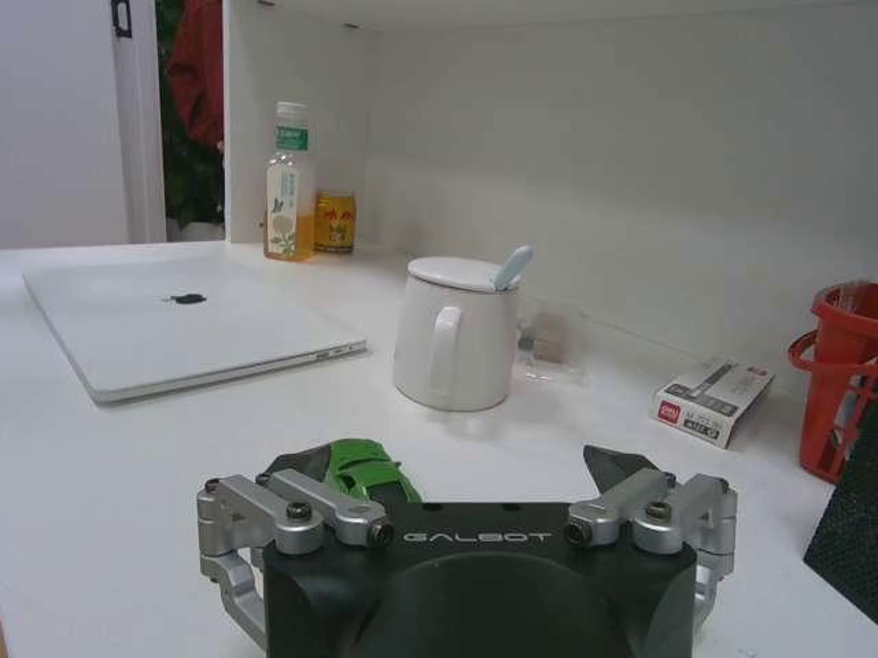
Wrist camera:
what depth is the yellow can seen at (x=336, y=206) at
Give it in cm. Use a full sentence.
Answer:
The distance between the lens and the yellow can seen at (x=336, y=206) is 76.0 centimetres.
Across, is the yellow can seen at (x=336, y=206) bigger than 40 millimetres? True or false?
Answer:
true
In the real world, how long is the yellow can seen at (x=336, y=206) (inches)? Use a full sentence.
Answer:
The true length of the yellow can seen at (x=336, y=206), not its pixel size, is 3.4 inches.
